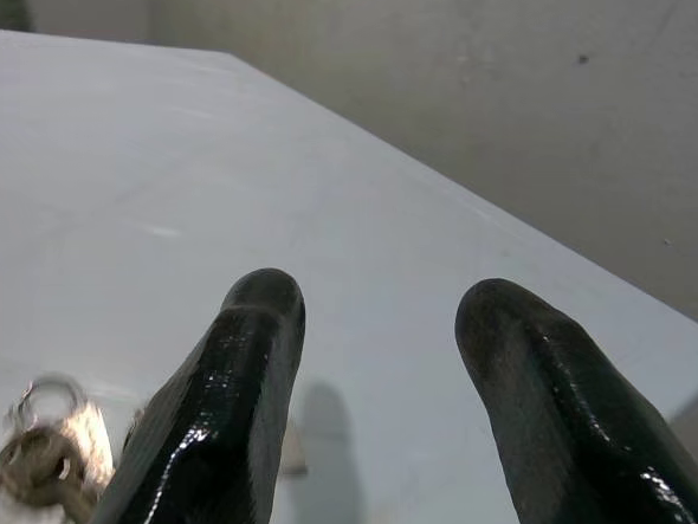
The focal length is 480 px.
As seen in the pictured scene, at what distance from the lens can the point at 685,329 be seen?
270 mm

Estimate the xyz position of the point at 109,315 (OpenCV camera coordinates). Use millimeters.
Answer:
(-97, 22, 194)

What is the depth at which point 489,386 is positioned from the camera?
3.51 inches

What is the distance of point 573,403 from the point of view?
6.3 cm

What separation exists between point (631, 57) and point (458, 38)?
232mm

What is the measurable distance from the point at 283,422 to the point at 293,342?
0.049ft

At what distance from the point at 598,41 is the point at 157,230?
17.55 inches

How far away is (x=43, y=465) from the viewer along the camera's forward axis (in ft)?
0.439

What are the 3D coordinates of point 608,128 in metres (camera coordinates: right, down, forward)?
(0.255, -0.131, 0.465)

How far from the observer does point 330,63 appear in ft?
2.701

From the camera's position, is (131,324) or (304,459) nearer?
(304,459)

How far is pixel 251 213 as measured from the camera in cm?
29.3

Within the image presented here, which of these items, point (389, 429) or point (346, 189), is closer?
point (389, 429)

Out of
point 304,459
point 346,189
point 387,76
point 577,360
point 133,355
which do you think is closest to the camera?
point 577,360

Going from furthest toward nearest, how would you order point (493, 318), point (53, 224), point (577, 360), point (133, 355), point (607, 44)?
1. point (607, 44)
2. point (53, 224)
3. point (133, 355)
4. point (493, 318)
5. point (577, 360)

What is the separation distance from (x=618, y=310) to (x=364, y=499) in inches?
8.13

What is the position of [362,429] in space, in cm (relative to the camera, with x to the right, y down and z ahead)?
(0.5, 5.8, 16.5)

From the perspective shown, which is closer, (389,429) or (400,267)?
(389,429)

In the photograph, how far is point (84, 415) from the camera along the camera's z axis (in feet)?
0.495

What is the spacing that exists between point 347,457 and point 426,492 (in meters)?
0.027

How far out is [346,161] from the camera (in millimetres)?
408

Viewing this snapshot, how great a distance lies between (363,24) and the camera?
2.587 ft

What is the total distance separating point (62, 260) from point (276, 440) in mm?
190
